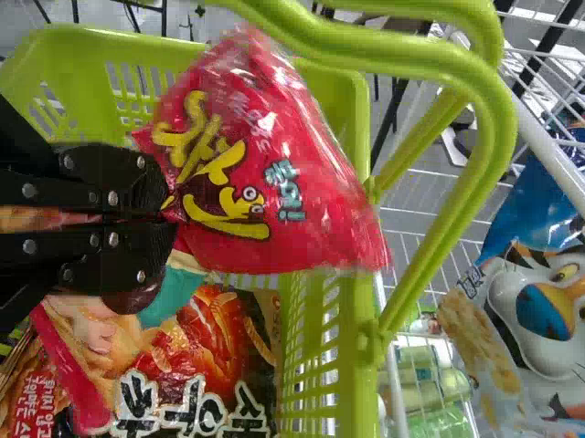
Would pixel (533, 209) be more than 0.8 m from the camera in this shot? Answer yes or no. no
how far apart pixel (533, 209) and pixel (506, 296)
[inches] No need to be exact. approximately 4 in
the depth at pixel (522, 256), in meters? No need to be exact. approximately 0.36 m
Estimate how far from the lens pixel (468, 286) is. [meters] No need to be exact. approximately 0.41 m
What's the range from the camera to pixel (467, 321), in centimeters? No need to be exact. approximately 41 cm
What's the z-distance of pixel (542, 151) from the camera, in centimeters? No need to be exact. approximately 21 cm
